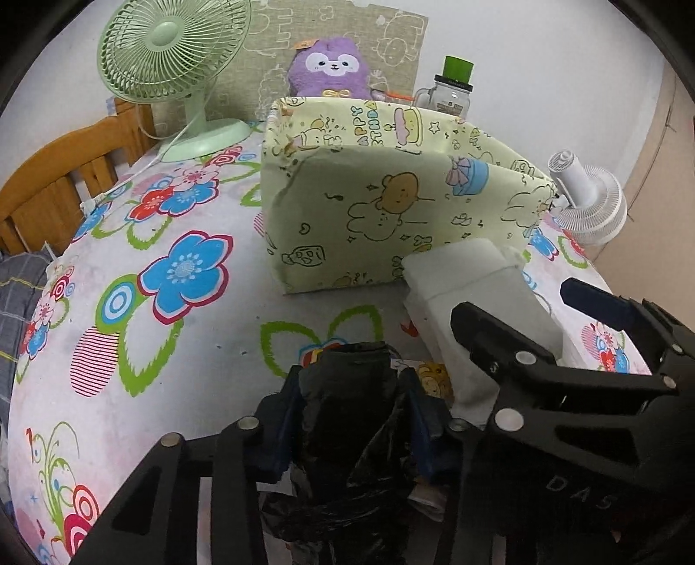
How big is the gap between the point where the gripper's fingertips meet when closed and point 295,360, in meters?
0.035

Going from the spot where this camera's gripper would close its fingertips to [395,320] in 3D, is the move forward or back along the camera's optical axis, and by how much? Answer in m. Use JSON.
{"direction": "forward", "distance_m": 0.040}

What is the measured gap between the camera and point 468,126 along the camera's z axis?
209 millimetres

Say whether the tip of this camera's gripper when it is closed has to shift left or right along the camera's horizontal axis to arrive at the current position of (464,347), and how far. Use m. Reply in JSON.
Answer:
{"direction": "right", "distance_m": 0.050}

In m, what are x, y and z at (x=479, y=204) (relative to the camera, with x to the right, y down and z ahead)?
(0.075, -0.058, 0.135)

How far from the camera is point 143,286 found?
0.539ft

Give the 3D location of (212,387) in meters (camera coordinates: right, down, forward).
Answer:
(-0.078, 0.047, 0.131)

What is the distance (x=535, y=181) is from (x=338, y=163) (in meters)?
0.130

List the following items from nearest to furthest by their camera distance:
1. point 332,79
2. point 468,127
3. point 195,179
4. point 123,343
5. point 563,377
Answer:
point 563,377 < point 123,343 < point 468,127 < point 195,179 < point 332,79

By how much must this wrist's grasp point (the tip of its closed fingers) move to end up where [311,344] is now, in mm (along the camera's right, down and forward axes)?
(-23, -11, 24)

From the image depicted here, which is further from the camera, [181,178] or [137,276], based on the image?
[181,178]

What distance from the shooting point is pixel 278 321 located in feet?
0.532

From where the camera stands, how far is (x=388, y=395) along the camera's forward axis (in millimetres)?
87

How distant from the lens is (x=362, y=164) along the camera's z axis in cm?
10.2

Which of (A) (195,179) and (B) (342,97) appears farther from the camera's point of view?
(B) (342,97)

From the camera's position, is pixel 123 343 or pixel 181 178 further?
pixel 181 178

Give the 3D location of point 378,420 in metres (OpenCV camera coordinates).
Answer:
(0.010, 0.039, 0.083)

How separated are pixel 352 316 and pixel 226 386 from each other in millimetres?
87

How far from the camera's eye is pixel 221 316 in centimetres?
15.9

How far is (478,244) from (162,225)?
27.8cm

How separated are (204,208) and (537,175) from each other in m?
0.301

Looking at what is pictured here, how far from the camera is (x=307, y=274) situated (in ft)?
0.511

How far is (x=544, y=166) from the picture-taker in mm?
598

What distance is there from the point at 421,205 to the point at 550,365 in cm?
9.7

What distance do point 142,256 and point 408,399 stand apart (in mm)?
239

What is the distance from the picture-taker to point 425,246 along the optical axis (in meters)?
0.156

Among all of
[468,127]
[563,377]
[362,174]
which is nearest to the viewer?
[563,377]
